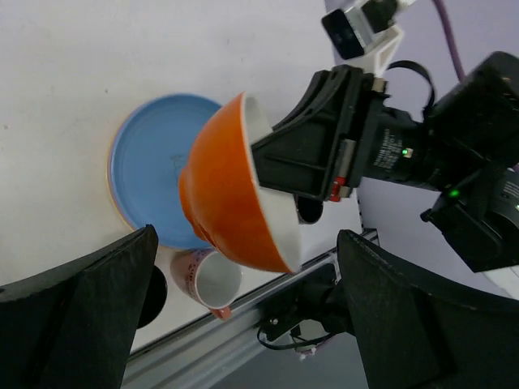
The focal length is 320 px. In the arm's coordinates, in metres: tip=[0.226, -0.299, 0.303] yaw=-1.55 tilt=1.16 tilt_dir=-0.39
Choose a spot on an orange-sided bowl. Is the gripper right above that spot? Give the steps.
Orange-sided bowl: pixel (247, 219)
Where the gripper would land: (83, 232)
Error right in the picture ≈ 0.006 m
Error up in the picture ≈ 0.007 m
Picture right, in the arm's axes = (cos(yaw), sin(yaw)) = (cos(-1.55), sin(-1.55)) = (0.021, -1.000)
Picture up, in the arm's axes = (-sin(yaw), cos(yaw)) = (1.000, 0.021)
Move = error right × picture right + error up × picture up = 0.006 × (0.021, -1.000) + 0.007 × (1.000, 0.021) = (0.007, -0.006) m
New position = tip + move = (0.226, -0.299) + (0.007, -0.006) = (0.233, -0.305) m
Length of the move = √(0.007² + (-0.006)²) = 0.009 m
Lined up (within 0.02 m)? 0.009 < 0.02, so yes
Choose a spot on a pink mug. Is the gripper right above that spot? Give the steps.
Pink mug: pixel (193, 271)
Where the gripper would land: (83, 232)
Error right in the picture ≈ 0.098 m
Error up in the picture ≈ -0.043 m
Picture right, in the arm's axes = (cos(yaw), sin(yaw)) = (cos(-1.55), sin(-1.55)) = (0.021, -1.000)
Picture up, in the arm's axes = (-sin(yaw), cos(yaw)) = (1.000, 0.021)
Move = error right × picture right + error up × picture up = 0.098 × (0.021, -1.000) + (-0.043) × (1.000, 0.021) = (-0.041, -0.099) m
New position = tip + move = (0.226, -0.299) + (-0.041, -0.099) = (0.185, -0.398) m
Length of the move = √((-0.041)² + (-0.099)²) = 0.107 m
Lined up (within 0.02 m)? 0.107 ≥ 0.02, so no
